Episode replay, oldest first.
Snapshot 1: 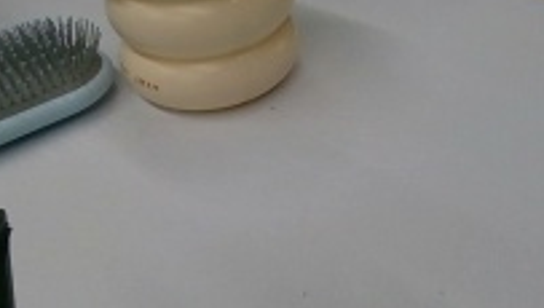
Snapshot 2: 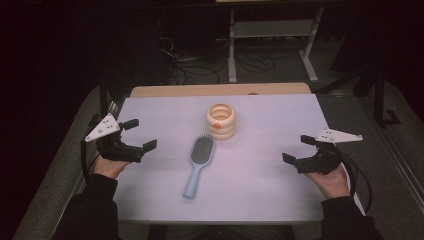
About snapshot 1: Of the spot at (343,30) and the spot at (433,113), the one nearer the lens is the spot at (433,113).
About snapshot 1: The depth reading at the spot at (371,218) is 25.2 centimetres.
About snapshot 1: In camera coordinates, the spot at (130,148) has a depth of 30.1 centimetres.
